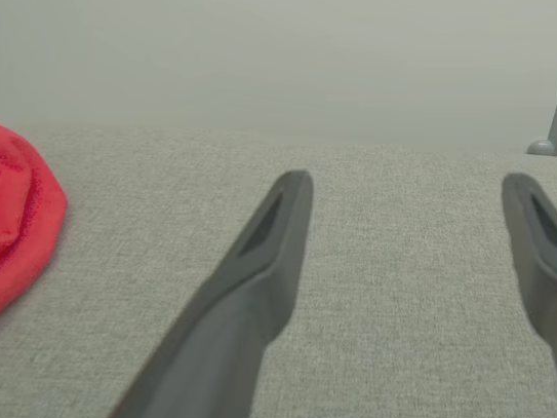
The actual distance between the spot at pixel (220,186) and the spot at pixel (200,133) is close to 9.8 cm.
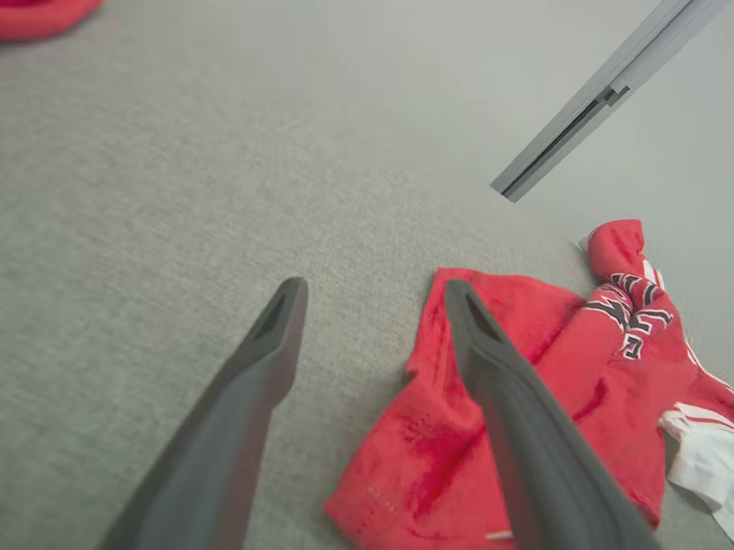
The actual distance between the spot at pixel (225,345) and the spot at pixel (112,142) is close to 11.3 cm.
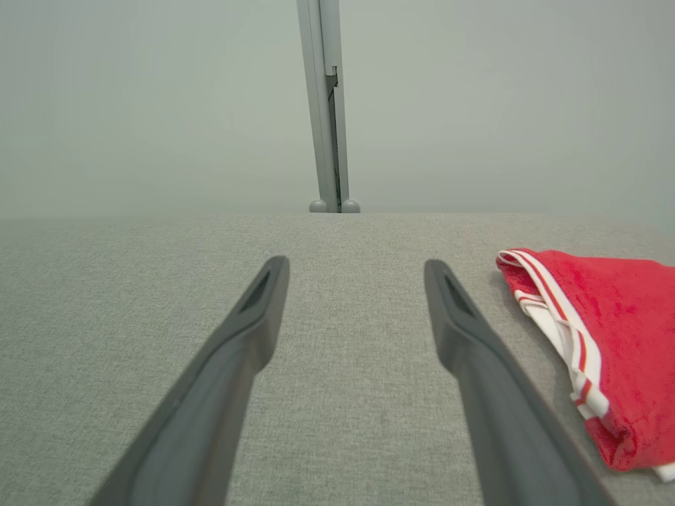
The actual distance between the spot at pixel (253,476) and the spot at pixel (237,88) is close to 63.4 cm.
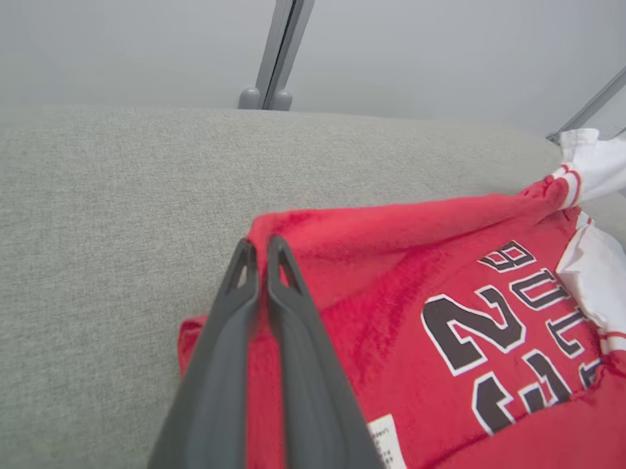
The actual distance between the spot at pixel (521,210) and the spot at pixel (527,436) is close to 18.4 cm.
